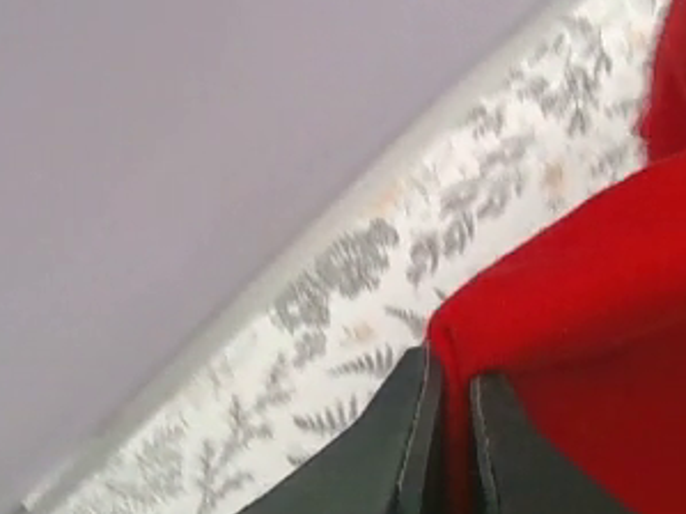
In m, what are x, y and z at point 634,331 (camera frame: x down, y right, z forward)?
(0.012, 0.046, 0.138)

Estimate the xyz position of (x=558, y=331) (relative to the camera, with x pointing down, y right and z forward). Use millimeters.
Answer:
(11, 33, 135)

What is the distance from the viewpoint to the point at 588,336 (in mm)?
136

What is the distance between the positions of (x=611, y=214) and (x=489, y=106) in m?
0.373

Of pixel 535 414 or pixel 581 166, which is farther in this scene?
pixel 581 166

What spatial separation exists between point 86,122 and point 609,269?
0.320 meters

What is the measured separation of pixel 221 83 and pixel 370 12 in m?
0.089

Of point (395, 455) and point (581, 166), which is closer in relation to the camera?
point (395, 455)

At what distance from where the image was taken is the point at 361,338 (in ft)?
1.519

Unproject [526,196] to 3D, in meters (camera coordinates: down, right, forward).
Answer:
(-0.032, 0.096, 0.464)

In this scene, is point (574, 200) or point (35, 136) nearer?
point (35, 136)

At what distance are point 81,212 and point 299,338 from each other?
0.125m

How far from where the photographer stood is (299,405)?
45.8cm

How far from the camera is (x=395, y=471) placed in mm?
93

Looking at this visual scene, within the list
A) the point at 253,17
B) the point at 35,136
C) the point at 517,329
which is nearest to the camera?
the point at 517,329

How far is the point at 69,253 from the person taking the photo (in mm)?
443

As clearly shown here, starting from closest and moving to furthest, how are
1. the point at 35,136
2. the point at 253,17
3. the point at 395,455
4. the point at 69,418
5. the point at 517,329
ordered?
the point at 395,455
the point at 517,329
the point at 35,136
the point at 253,17
the point at 69,418

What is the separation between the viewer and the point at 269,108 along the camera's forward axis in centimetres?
46.6

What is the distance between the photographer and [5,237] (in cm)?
41.9

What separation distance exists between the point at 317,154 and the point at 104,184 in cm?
12.0

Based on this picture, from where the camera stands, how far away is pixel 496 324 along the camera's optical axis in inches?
5.39

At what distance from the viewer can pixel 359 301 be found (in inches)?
18.71

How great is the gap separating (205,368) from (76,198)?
0.394ft
